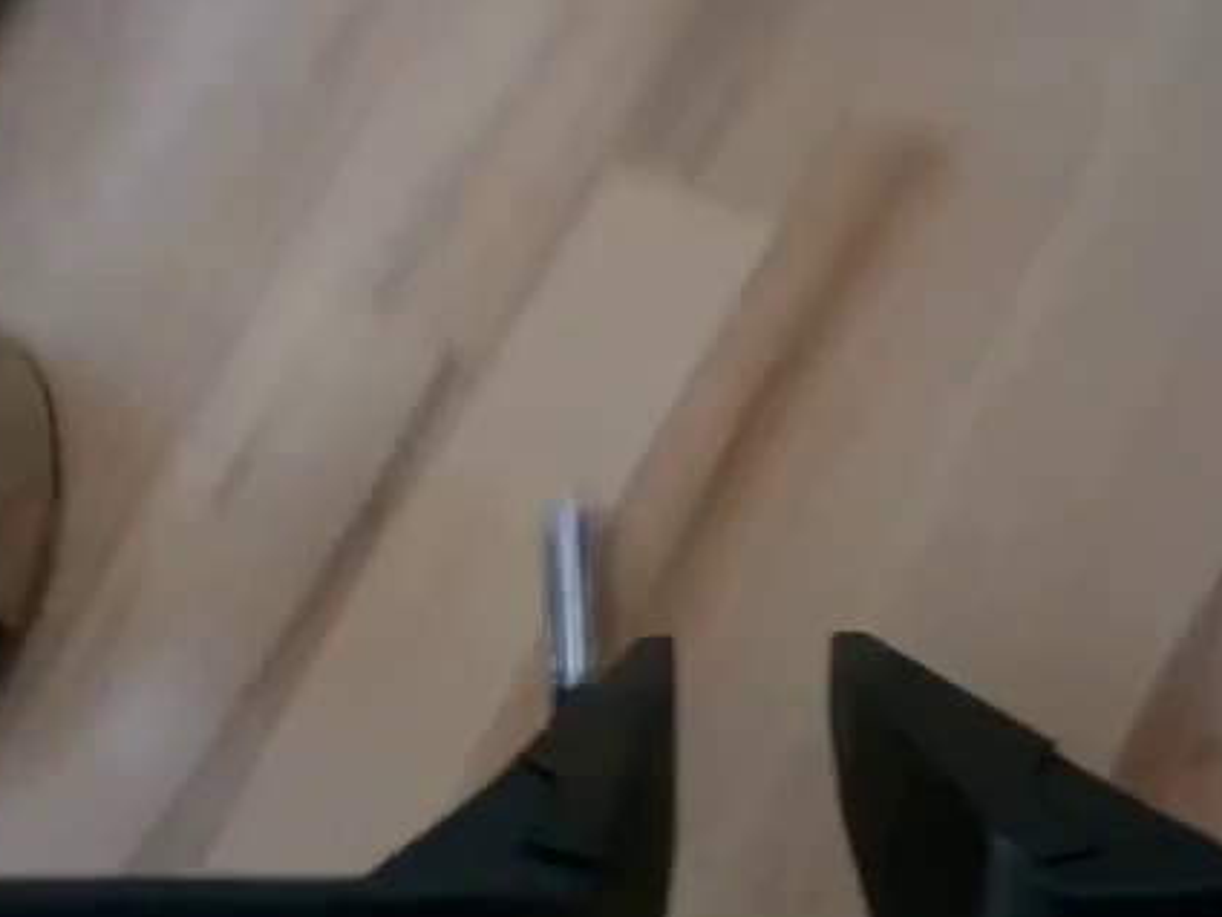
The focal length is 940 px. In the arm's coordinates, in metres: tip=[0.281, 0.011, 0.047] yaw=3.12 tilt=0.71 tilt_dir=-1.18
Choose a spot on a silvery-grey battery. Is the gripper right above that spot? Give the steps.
Silvery-grey battery: at (569, 526)
Where the gripper would land: (822, 719)
Gap right in the picture ≈ -0.047 m
Gap up in the picture ≈ 0.039 m
Picture right, in the arm's axes = (cos(yaw), sin(yaw)) = (cos(3.12), sin(3.12)) = (-1.000, 0.022)
Picture up, in the arm's axes = (-sin(yaw), cos(yaw)) = (-0.022, -1.000)
Move = gap right × picture right + gap up × picture up = -0.047 × (-1.000, 0.022) + 0.039 × (-0.022, -1.000) = (0.046, -0.040) m
Target = tip + move = (0.281, 0.011) + (0.046, -0.040) = (0.327, -0.029) m
Length of the move = √(0.046² + (-0.040)²) = 0.061 m
Lined up (within 0.02 m)? 0.061 ≥ 0.02, so no
